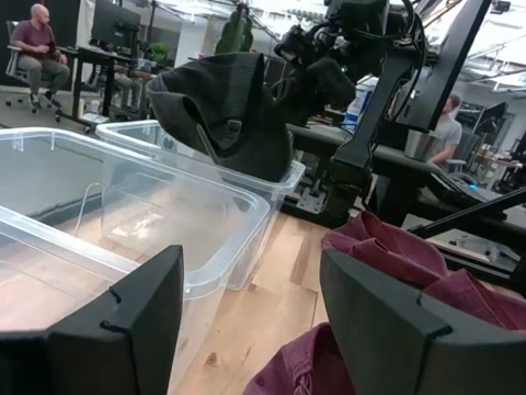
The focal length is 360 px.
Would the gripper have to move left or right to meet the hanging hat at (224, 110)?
Left.
